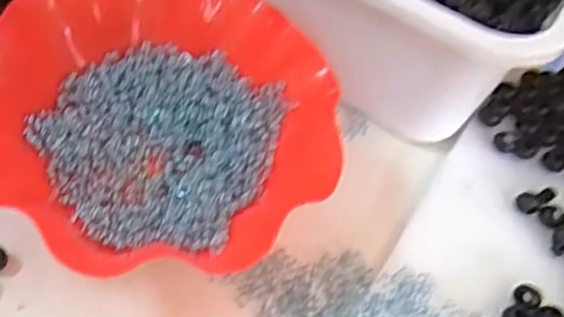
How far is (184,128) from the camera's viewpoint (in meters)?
0.44

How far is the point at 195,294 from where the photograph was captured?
0.39m

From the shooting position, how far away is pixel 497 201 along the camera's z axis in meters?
0.47

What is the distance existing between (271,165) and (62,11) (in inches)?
7.02

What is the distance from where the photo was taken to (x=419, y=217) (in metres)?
0.45

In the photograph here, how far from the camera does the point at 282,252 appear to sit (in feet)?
1.36

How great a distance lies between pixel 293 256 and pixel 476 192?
13.6 cm

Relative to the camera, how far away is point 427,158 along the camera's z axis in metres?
0.49

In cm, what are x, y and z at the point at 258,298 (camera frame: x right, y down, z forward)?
(-1.6, 8.5, 39.6)

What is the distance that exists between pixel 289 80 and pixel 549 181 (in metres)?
0.19

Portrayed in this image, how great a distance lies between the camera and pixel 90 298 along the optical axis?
0.38 metres

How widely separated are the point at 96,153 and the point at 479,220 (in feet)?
0.83

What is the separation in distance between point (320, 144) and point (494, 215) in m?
0.13

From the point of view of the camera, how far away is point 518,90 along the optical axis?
0.52 m

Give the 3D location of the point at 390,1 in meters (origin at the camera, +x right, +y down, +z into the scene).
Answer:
(0.061, -0.092, 0.408)

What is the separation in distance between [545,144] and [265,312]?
0.777 feet

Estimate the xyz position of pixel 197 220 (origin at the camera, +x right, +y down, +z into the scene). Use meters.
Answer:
(-0.050, 0.036, 0.378)

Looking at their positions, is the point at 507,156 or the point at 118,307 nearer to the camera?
the point at 118,307

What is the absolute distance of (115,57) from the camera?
0.45 meters
